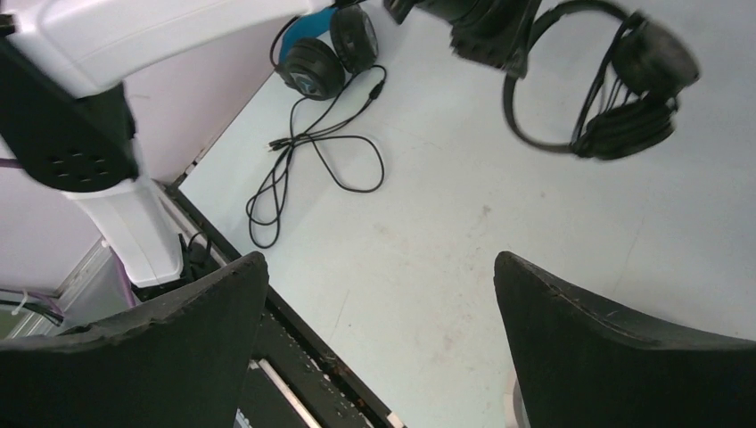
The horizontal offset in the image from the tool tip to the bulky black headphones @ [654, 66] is 22 centimeters to the right.
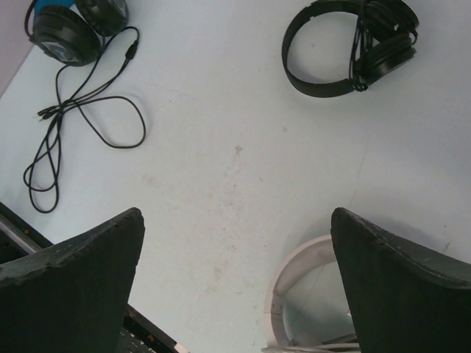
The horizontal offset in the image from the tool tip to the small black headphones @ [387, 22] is 18 centimeters to the right.
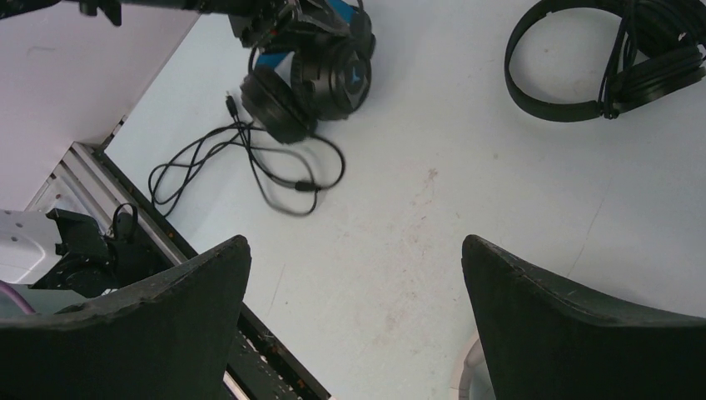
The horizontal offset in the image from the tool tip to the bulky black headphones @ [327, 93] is 3 centimeters to the left.
